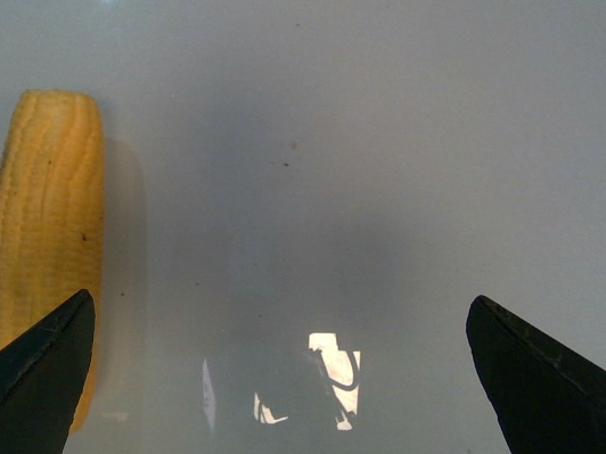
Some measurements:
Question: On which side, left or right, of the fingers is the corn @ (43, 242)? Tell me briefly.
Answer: That's left.

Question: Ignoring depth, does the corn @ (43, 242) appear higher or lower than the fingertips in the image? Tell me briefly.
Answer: In the image, the corn @ (43, 242) appears higher than the fingertips.

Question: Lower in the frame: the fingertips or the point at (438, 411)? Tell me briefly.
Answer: In the frame, the point at (438, 411) appears lower than the fingertips.

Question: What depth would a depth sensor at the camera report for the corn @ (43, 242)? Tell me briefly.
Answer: The corn @ (43, 242) sits about 18.9 centimetres away.

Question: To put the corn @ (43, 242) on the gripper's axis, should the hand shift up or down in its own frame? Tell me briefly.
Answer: It's down in the gripper's frame.

